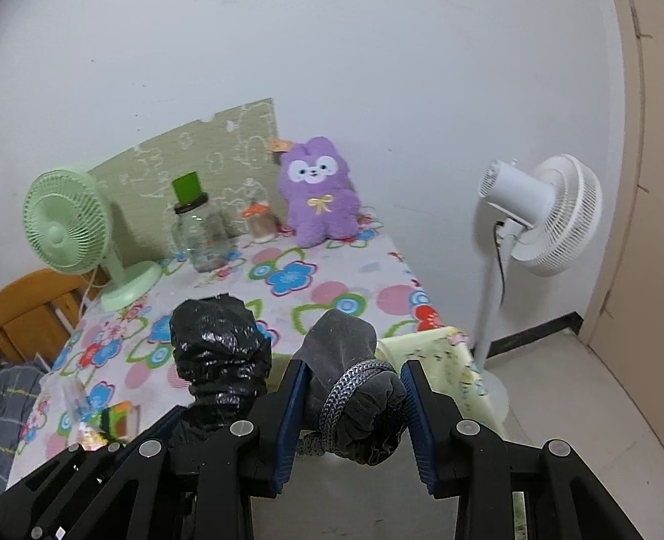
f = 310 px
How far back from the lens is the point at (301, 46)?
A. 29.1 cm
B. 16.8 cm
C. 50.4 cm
C.
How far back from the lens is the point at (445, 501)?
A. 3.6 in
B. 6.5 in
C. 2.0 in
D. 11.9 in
B.
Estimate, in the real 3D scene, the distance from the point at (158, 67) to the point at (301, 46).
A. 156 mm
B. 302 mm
B.
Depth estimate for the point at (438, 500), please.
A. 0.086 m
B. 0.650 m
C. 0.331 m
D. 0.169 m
D.
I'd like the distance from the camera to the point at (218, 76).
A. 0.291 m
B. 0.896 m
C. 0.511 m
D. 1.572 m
C.
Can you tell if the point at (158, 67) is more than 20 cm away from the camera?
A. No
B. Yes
B.
